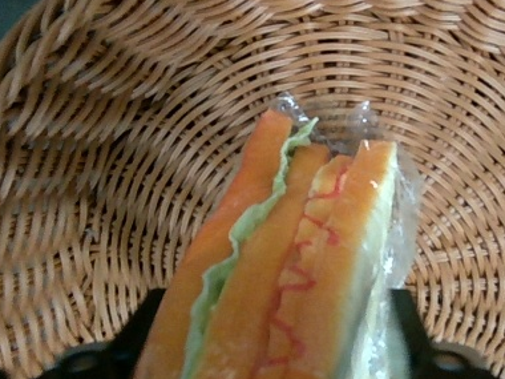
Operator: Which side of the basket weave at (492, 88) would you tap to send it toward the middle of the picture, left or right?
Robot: right
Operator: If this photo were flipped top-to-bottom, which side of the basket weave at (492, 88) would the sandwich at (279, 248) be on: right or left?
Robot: left
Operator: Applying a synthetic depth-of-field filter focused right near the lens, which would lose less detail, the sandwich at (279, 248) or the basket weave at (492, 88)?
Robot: the sandwich
